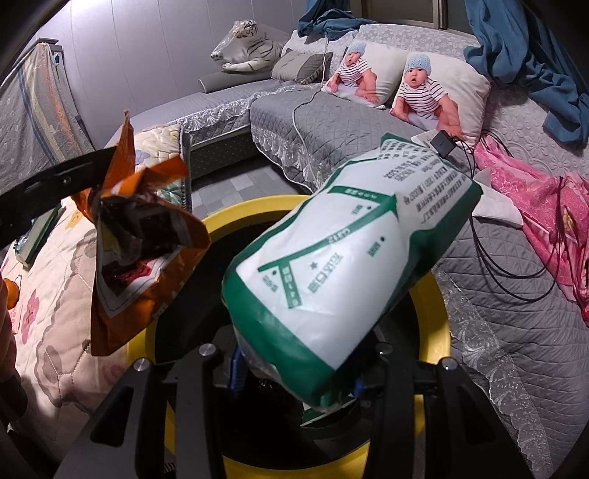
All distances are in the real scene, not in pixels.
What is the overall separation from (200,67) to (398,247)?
2.17m

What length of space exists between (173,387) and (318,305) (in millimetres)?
62

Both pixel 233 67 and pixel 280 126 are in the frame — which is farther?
pixel 233 67

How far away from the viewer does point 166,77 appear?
124.0 cm

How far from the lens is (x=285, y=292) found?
0.07m

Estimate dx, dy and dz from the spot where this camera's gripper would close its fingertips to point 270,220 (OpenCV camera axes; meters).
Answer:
(-0.027, -0.069, 0.108)

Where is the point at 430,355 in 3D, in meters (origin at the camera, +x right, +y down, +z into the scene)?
(0.100, 0.076, 0.132)

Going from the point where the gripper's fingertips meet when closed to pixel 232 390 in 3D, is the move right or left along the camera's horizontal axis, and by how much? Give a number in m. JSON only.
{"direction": "left", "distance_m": 0.022}

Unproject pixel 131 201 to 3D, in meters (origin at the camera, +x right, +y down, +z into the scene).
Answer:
(-0.071, -0.022, 0.078)

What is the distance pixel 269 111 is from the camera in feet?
2.71

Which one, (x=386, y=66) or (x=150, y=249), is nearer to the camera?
(x=150, y=249)

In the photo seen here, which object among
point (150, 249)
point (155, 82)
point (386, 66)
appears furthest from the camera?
point (155, 82)

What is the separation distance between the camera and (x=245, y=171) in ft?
4.12

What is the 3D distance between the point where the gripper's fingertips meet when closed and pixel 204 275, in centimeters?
13.0

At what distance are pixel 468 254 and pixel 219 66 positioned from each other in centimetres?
214.8

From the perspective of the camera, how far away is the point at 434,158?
0.303 ft

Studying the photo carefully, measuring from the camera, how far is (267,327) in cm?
6.8

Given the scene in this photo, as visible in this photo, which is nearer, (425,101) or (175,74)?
(425,101)

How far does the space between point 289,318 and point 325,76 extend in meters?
1.58

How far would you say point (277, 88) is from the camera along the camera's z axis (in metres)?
1.07

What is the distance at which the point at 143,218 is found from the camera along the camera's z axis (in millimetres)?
87

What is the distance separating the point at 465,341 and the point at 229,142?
131.3 centimetres

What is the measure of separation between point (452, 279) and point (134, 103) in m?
2.31

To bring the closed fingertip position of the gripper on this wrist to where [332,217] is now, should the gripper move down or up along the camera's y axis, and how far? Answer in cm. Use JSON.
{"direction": "up", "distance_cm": 4.8}

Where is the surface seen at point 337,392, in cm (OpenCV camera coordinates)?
(1.5, 4.9, 6.6)

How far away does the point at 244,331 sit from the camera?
74mm

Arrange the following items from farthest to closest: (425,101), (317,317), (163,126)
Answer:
(425,101)
(163,126)
(317,317)
